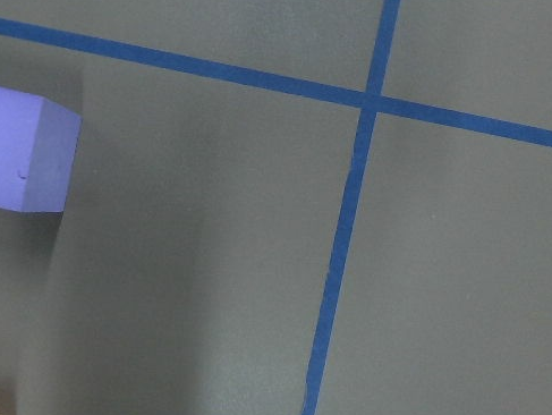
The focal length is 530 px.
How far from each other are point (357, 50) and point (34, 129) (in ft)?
0.636

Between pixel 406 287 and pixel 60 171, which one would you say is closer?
pixel 60 171

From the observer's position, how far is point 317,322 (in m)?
0.328

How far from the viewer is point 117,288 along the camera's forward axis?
323mm

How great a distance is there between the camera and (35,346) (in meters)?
0.320

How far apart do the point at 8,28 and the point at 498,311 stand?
0.352 metres

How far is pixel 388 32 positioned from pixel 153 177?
6.75 inches

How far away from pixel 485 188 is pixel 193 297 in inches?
7.69

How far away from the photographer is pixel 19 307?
1.049 feet

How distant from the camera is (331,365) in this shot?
0.328m

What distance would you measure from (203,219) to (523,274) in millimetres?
204

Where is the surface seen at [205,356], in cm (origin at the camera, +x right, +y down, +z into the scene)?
(-4.4, 9.3, 32.5)

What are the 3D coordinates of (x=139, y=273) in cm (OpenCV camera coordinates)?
(-8.4, 4.1, 32.3)

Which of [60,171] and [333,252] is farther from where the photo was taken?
[333,252]

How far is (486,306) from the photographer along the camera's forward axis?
0.333 metres

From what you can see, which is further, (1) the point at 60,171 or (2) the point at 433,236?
(2) the point at 433,236

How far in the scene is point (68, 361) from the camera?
1.053ft

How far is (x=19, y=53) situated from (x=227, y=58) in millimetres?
127

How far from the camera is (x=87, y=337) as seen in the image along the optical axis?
1.055 feet

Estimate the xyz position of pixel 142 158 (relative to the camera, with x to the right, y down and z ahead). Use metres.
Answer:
(-0.083, -0.030, 0.324)

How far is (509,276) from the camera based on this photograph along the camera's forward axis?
334mm
